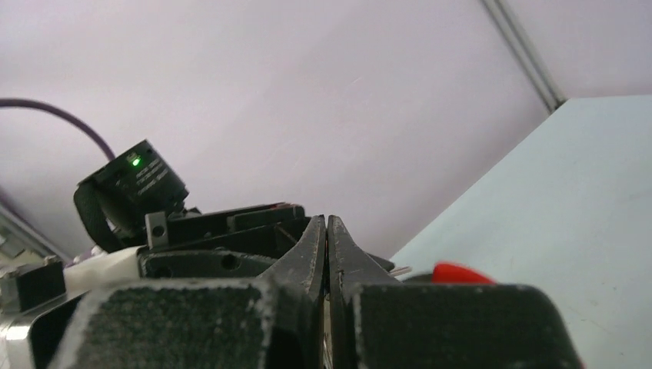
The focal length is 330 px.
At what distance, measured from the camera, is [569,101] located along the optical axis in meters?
0.702

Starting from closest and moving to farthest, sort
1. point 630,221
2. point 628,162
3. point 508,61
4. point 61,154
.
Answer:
point 630,221 < point 628,162 < point 61,154 < point 508,61

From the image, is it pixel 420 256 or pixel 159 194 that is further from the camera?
pixel 420 256

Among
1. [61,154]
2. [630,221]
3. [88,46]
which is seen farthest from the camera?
[61,154]

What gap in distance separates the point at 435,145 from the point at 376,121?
6.01 inches

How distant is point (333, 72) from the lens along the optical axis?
691 millimetres

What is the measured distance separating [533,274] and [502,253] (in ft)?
0.223

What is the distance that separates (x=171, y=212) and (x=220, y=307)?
0.245 m

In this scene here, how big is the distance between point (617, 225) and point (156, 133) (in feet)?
2.557

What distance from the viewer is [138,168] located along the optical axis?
244 mm

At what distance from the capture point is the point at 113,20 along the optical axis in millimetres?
614

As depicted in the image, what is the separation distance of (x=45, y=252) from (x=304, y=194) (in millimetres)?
551

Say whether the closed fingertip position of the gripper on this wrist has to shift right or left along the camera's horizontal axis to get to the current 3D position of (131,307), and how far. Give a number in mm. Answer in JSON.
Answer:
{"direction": "left", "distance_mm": 19}

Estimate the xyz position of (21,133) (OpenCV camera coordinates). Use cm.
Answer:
(-59.8, -10.2, 63.8)

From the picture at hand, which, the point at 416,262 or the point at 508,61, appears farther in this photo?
the point at 508,61

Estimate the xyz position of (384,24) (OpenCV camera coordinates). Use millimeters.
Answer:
(117, -335, 685)

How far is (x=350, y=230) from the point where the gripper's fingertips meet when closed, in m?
0.633

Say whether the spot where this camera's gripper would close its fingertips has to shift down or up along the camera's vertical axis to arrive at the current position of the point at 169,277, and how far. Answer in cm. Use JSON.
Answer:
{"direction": "down", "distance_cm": 2.9}

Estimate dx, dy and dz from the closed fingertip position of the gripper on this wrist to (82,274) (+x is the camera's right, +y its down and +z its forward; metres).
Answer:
(-0.125, 0.028, 0.018)

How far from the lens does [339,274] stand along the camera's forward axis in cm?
8.2

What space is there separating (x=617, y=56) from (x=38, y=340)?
0.806 meters

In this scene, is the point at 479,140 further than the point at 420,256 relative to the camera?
Yes

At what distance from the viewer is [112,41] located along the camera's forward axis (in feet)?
2.038

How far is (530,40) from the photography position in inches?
27.24

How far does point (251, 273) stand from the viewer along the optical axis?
0.553 feet

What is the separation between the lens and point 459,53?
720 mm

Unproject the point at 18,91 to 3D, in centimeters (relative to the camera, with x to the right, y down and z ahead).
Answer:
(-58.3, -17.7, 61.7)
